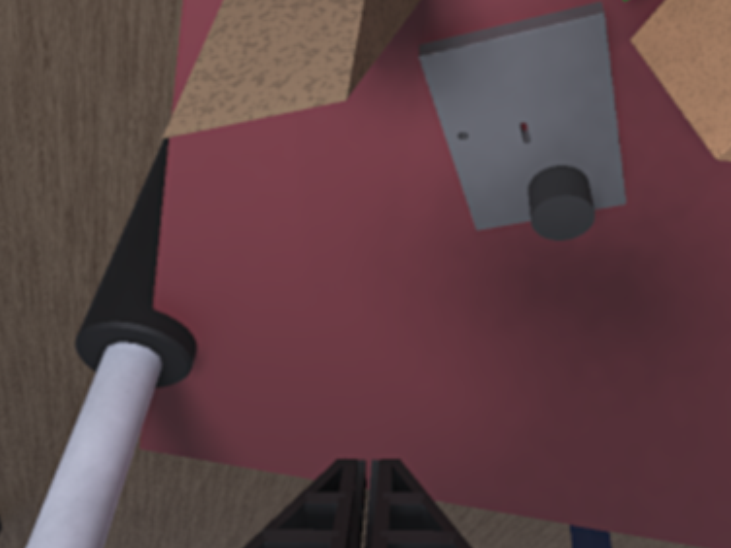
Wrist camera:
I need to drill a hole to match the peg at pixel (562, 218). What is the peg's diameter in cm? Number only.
3.7
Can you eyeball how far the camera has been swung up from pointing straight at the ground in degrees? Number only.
49
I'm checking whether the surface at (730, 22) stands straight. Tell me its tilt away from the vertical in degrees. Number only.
26
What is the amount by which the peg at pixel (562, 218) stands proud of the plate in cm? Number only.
2.6
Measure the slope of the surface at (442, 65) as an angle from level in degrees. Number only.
0
